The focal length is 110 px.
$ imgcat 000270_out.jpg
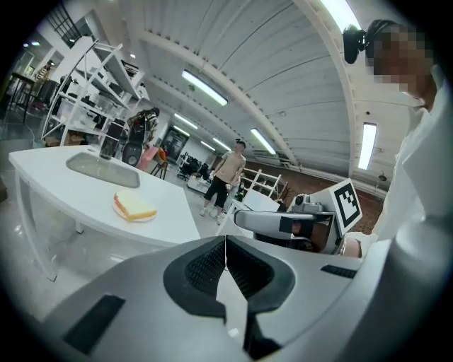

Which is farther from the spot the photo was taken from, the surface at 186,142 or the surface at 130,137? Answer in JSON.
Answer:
{"result": "surface at 186,142"}
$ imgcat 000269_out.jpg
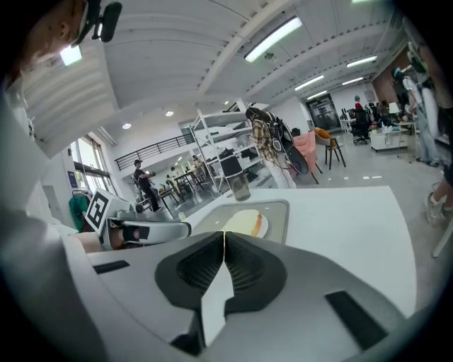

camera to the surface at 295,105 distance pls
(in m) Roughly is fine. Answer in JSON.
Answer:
{"result_m": 4.0}
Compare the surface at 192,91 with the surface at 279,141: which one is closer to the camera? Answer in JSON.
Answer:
{"result": "surface at 279,141"}
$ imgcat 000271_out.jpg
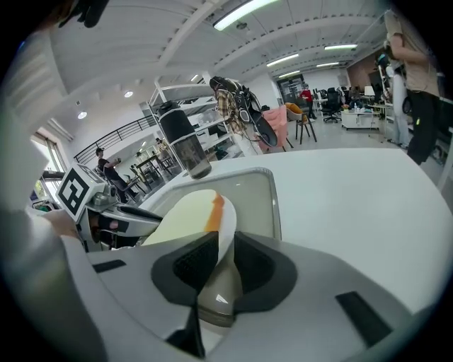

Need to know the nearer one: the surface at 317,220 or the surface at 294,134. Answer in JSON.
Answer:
{"result": "surface at 317,220"}
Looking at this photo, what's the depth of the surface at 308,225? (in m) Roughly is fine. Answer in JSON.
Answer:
{"result_m": 0.1}
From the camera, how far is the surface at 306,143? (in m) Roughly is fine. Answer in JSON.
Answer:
{"result_m": 1.9}
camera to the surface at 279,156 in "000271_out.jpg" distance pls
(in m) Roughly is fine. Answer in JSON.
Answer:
{"result_m": 0.3}
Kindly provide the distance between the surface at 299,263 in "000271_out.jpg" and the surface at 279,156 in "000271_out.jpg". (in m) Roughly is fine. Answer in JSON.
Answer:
{"result_m": 0.3}
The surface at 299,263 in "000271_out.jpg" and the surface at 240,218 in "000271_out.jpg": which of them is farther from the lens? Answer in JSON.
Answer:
{"result": "surface at 240,218 in \"000271_out.jpg\""}
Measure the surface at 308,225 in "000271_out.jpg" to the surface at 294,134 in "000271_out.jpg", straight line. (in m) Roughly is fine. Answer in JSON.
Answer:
{"result_m": 3.2}
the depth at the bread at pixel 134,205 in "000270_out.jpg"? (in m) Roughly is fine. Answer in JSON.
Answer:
{"result_m": 0.3}
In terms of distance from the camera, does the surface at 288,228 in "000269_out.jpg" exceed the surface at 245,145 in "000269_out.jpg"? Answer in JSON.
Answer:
{"result": false}
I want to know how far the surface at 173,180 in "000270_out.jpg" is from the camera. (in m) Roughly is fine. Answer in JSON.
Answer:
{"result_m": 3.7}
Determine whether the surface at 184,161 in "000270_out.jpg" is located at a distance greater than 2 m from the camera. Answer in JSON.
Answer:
{"result": true}
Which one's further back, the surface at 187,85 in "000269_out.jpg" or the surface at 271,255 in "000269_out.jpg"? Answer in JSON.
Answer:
{"result": "surface at 187,85 in \"000269_out.jpg\""}
